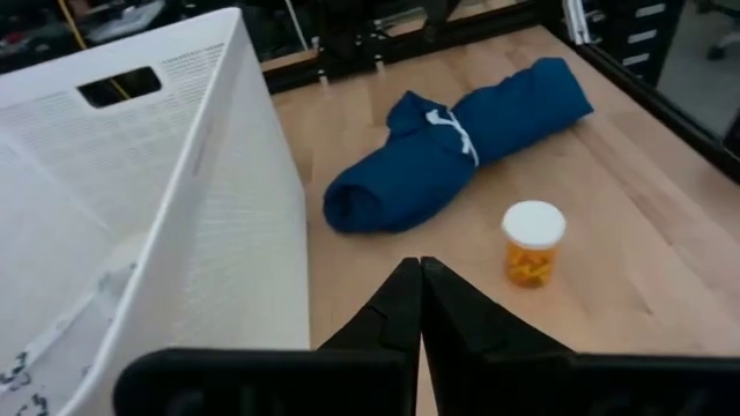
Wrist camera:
Question: Under 0.11 m from the camera, pixel column 637, row 335?
a. No
b. Yes
Answer: a

Question: What distance is pixel column 219, row 90 from the camera at?
a. 0.134 m
b. 0.079 m
c. 0.047 m
d. 0.227 m
Answer: d

Question: Need depth of pixel column 500, row 216 from the camera.
a. 0.388 m
b. 0.093 m
c. 0.190 m
Answer: a

Question: Tell which is farther away: pixel column 36, row 30 or pixel column 214, row 251.
a. pixel column 36, row 30
b. pixel column 214, row 251
Answer: a

Question: Work out whether pixel column 571, row 269 or pixel column 58, row 268 is the more distant one.
a. pixel column 58, row 268
b. pixel column 571, row 269
Answer: a

